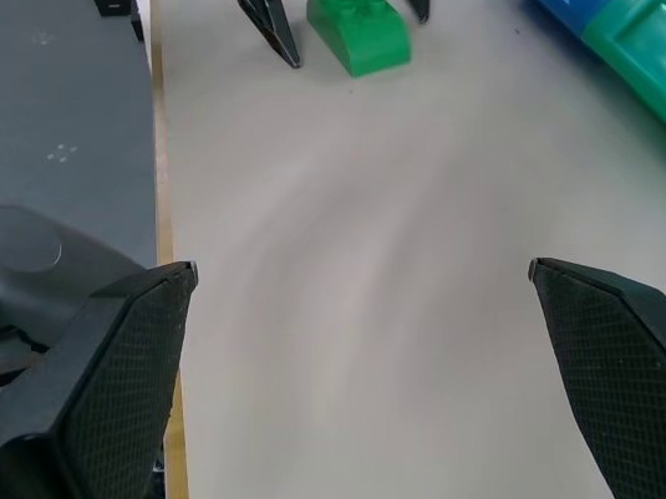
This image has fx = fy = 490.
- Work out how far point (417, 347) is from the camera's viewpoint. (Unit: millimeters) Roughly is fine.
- 163 mm
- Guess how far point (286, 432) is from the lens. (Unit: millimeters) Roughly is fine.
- 150 mm
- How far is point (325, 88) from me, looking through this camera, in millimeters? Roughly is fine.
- 236 mm
